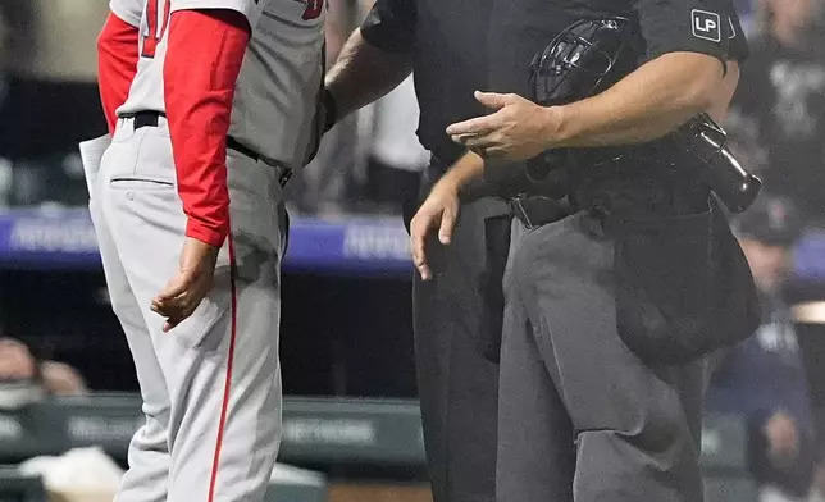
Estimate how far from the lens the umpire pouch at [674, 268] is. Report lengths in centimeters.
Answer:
~300 cm
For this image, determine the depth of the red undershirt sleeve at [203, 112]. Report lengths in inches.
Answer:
~105 in
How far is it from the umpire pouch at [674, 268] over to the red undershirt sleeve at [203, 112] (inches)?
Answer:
~34 in
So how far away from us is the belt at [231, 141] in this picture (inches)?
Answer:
~111 in
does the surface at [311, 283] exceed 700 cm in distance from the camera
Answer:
no
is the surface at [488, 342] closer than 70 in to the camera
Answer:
no
